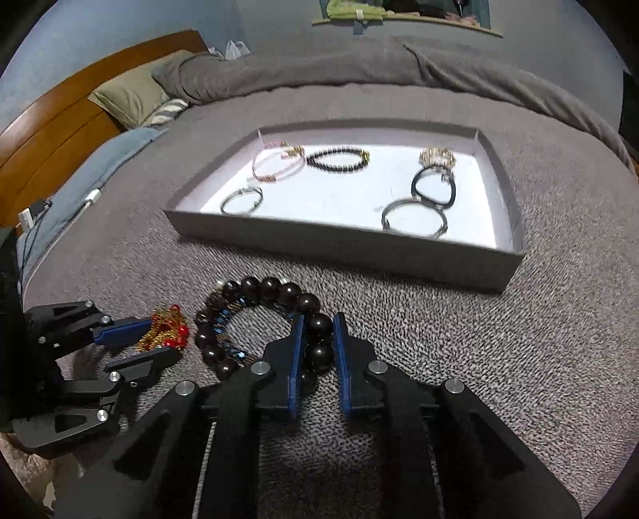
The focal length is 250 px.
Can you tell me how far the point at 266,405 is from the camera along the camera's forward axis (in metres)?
0.064

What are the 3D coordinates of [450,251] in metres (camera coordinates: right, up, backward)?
(0.070, 0.005, -0.115)

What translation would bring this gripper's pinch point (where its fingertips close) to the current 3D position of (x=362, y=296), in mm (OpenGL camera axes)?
(26, 16, -14)

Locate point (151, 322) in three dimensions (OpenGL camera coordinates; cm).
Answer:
(-12.0, -4.4, -14.6)

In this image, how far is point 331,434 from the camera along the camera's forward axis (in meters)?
0.093

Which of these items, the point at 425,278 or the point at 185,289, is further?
the point at 185,289

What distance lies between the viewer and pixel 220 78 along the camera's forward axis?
2.355ft

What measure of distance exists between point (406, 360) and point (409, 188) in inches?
5.93

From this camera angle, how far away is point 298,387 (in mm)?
74

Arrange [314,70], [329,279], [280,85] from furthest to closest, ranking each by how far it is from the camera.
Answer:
1. [280,85]
2. [314,70]
3. [329,279]

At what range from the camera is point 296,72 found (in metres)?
0.593

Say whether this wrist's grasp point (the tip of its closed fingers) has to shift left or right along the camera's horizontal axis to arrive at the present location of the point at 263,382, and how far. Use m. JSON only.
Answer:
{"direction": "left", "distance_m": 0.019}

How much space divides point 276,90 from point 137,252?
0.664m

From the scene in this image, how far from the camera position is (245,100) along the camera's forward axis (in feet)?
2.086

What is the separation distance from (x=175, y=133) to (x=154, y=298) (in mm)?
656

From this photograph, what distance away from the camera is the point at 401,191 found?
0.657ft

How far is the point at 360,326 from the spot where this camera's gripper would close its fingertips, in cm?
2.3

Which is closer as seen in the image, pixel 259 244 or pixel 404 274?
pixel 404 274

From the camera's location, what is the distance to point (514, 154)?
222mm

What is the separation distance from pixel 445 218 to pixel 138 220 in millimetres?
372

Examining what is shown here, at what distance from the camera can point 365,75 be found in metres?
0.521

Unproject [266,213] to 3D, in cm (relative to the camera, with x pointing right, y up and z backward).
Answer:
(-4.5, 4.4, -21.9)

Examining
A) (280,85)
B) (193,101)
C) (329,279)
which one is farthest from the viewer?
(193,101)

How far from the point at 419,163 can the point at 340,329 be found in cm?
20.3

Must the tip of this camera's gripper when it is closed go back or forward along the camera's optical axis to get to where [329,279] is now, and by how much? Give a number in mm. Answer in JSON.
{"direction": "forward", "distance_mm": 27}

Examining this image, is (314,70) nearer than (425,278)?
No

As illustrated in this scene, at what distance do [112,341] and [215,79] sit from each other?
3.374 feet
